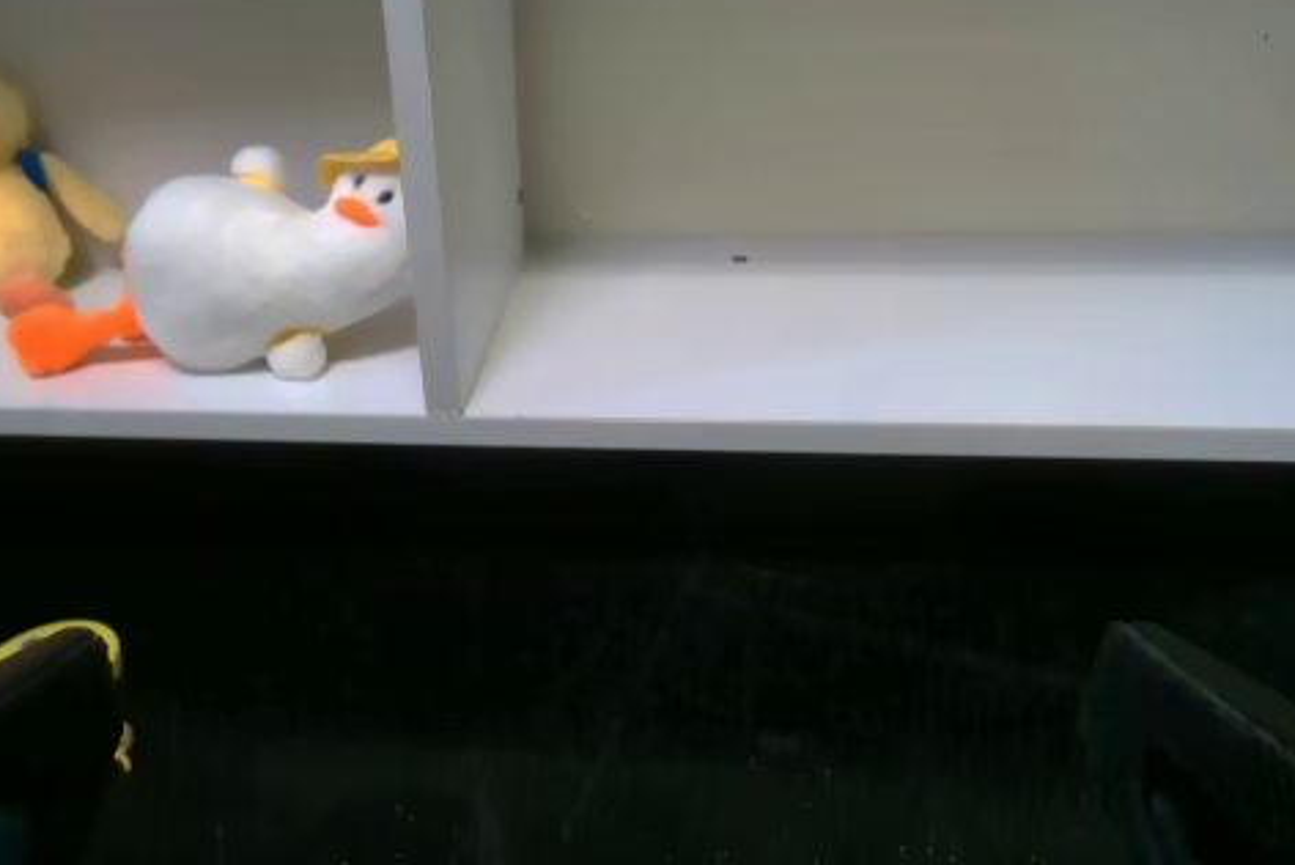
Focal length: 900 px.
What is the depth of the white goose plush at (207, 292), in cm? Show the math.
Real size ≈ 7.4 cm
Endpoints: (201, 177), (212, 368)
Apparent size = √((212 − 201)² + (368 − 177)²) = 191 px
Depth = focal length × real size ÷ apparent size = 900 × 7.4 ÷ 191 = 34.9 cm
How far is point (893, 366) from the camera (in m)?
0.34
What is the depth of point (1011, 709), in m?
0.31
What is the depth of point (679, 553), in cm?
38.7
